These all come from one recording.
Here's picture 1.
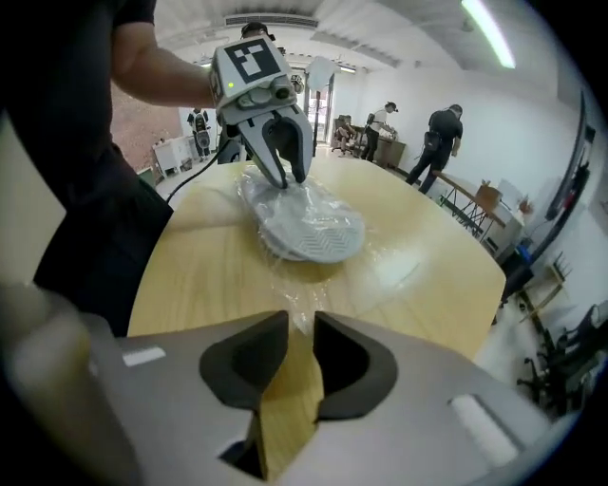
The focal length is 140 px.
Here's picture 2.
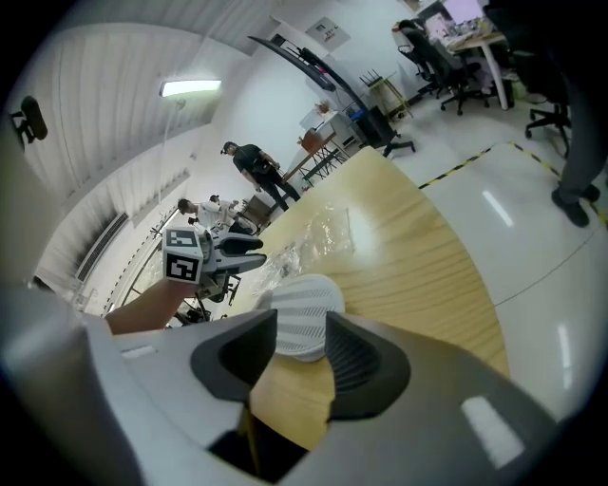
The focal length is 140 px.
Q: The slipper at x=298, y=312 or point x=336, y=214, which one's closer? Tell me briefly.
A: The slipper at x=298, y=312 sits closer.
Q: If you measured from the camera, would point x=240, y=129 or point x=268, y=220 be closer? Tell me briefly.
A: Point x=240, y=129, by the look of it.
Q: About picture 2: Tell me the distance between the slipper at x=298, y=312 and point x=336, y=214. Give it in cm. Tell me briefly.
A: Roughly 21.7 centimetres.
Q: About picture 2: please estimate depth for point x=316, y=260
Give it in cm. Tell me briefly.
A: Its depth is about 27.6 centimetres.
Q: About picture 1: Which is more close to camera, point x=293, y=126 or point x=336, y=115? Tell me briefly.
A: Point x=293, y=126 is in front.
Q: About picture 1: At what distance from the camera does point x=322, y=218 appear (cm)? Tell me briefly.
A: It's about 17.1 centimetres away.
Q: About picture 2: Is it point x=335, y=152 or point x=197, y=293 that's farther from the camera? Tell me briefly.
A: Looks like point x=335, y=152.
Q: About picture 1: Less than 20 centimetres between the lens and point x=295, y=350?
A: Yes
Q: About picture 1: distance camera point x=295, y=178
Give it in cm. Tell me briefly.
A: 20.0 centimetres or so.
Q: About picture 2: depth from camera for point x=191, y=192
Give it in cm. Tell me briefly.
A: Somewhere near 442.6 centimetres.
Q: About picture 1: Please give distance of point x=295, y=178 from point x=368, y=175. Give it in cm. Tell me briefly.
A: That's roughly 30.2 centimetres.
